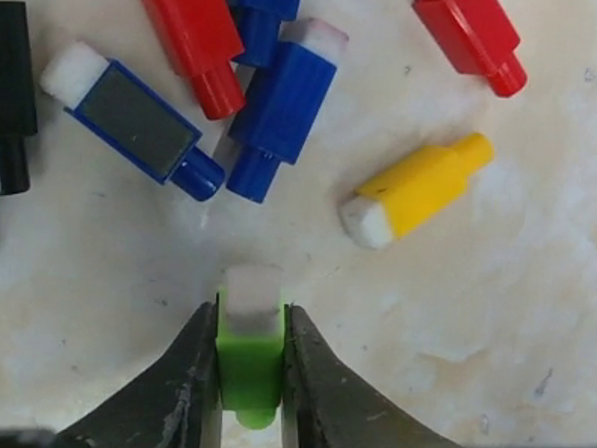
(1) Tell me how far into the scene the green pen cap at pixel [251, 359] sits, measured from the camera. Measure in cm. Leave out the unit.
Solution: 11.9
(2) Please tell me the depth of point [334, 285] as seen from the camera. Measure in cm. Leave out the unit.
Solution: 16.7
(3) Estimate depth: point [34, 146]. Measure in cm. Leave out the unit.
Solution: 12.4
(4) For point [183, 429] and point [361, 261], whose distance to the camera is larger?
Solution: point [361, 261]
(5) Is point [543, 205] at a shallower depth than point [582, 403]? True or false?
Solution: True.
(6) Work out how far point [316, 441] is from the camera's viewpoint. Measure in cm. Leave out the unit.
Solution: 7.8
